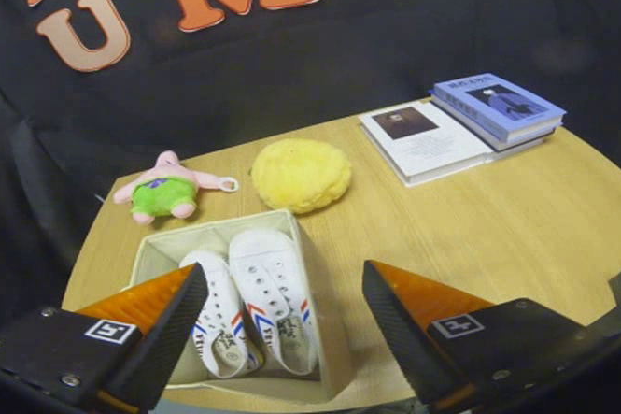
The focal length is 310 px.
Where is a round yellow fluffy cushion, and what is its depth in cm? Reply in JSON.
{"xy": [301, 172], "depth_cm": 46.3}
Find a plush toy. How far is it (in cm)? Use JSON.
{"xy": [160, 192], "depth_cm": 54.1}
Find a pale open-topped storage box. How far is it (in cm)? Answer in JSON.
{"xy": [202, 237], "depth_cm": 32.7}
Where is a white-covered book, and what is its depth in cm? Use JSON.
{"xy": [430, 149], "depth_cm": 52.5}
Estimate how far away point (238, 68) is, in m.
0.777
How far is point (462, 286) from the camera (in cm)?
30.5
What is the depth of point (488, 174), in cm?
44.6
